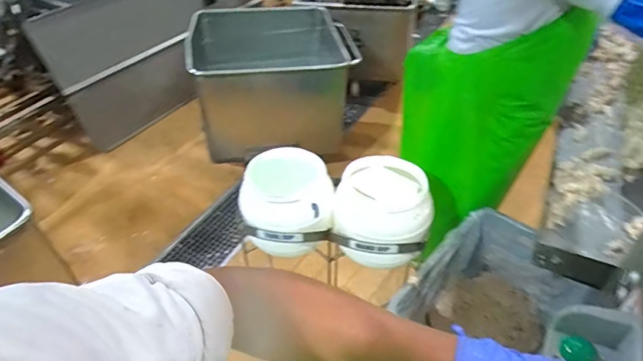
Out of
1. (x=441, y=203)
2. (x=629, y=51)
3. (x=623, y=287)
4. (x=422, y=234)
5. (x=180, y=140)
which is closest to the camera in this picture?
(x=623, y=287)

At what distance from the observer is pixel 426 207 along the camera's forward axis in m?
1.107

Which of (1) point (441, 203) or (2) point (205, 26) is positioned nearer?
(1) point (441, 203)

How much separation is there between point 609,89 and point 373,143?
4.152ft

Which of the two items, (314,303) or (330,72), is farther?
(330,72)

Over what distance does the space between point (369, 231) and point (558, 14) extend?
682 millimetres

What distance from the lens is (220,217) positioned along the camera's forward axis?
2.106 m

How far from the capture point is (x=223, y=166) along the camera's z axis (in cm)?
241.6

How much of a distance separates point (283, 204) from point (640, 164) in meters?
0.906

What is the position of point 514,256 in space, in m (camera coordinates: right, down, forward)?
(0.622, 0.246, 1.341)

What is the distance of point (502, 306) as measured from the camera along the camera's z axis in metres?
1.311

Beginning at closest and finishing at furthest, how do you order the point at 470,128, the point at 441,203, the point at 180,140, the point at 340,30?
1. the point at 470,128
2. the point at 441,203
3. the point at 340,30
4. the point at 180,140

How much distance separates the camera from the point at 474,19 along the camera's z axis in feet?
3.665

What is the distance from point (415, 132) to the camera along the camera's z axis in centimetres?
141.2

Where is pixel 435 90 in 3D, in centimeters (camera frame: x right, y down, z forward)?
(35.3, -27.8, 128.8)

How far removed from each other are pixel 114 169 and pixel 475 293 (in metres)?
2.150

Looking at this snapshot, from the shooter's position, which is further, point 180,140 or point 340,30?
point 180,140

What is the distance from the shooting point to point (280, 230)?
115.4cm

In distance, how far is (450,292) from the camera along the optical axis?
1402 millimetres

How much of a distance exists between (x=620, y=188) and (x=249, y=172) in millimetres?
1029

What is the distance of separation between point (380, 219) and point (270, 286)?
780 millimetres

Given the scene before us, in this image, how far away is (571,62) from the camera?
1.047 meters

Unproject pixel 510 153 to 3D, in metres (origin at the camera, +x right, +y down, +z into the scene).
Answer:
(0.580, -0.082, 1.277)
